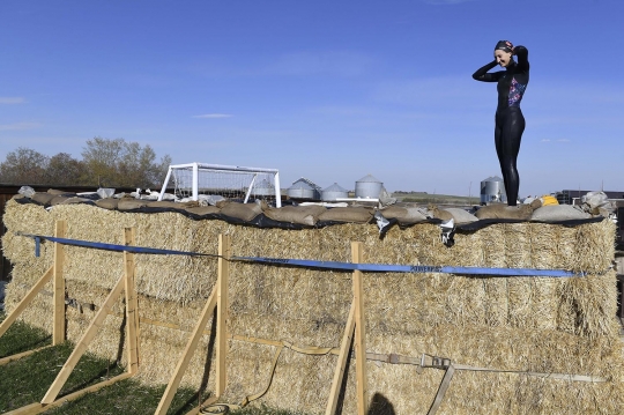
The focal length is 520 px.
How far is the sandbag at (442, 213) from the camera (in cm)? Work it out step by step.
Endpoints: (428, 206), (453, 217)
Real span ≈ 28.0 cm
Apparent span = √((453 - 428)² + (217 - 206)²) = 27 px
Distance = focal length × real span / apparent span = 520 × 28.0 / 27 = 539.3 cm
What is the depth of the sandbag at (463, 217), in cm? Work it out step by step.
Endpoints: (444, 209), (478, 219)
Real span ≈ 36.5 cm
Apparent span = √((478 - 444)² + (219 - 209)²) = 35 px
Distance = focal length × real span / apparent span = 520 × 36.5 / 35 = 542.3 cm
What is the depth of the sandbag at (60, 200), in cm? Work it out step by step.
Endpoints: (50, 201), (68, 198)
Real span ≈ 31.7 cm
Apparent span = √((68 - 50)² + (201 - 198)²) = 18 px
Distance = focal length × real span / apparent span = 520 × 31.7 / 18 = 915.8 cm
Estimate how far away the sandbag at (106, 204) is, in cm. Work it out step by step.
Endpoints: (96, 202), (117, 206)
Real span ≈ 33.4 cm
Apparent span = √((117 - 96)² + (206 - 202)²) = 21 px
Distance = focal length × real span / apparent span = 520 × 33.4 / 21 = 827.0 cm
